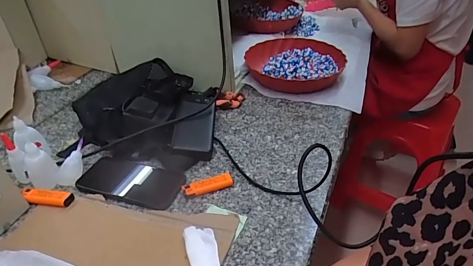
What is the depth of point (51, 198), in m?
0.509
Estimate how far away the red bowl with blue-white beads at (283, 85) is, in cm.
84.2
